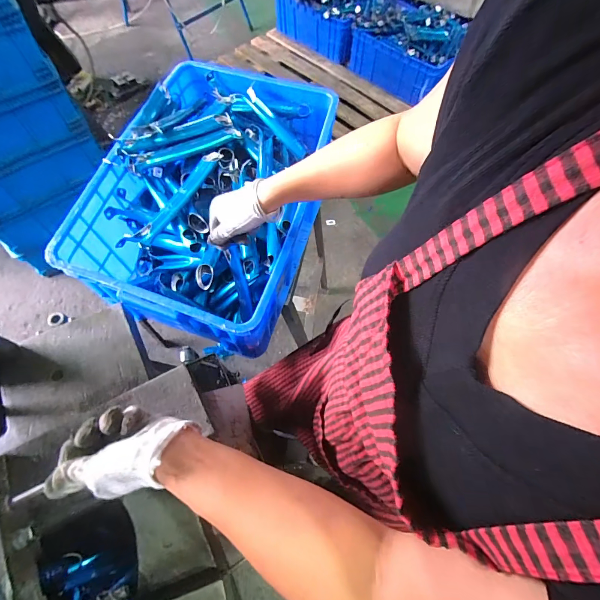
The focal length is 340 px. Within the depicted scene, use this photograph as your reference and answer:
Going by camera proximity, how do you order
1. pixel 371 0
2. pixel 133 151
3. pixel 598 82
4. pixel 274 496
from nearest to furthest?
pixel 598 82
pixel 274 496
pixel 133 151
pixel 371 0

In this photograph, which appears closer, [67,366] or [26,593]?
[26,593]

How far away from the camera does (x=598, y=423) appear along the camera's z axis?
138 millimetres

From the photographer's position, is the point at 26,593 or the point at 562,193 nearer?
the point at 562,193

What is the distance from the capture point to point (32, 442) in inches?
15.44

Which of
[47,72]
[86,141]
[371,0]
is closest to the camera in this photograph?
[47,72]

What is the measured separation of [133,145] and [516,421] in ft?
2.195

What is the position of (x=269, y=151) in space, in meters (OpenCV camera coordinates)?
(-0.062, -0.302, 0.688)

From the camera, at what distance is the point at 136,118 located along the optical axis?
2.050ft

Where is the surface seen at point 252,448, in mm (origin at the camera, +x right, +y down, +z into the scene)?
(-76, 235, 537)

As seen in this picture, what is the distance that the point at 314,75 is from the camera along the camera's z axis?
1812mm

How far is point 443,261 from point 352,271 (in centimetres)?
124.4

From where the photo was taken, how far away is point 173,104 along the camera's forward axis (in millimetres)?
668

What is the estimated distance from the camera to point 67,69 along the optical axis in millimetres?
1722

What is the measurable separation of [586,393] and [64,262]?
2.001ft

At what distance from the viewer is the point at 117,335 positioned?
49.8 cm

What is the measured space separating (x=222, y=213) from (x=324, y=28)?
177.2 centimetres

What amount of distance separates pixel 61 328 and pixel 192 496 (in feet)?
1.212

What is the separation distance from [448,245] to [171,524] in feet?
1.442

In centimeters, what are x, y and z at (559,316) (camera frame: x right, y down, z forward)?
(11.7, 0.8, 15.3)

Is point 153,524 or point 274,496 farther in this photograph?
point 153,524

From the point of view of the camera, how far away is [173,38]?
2181mm

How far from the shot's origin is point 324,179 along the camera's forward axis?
422 millimetres
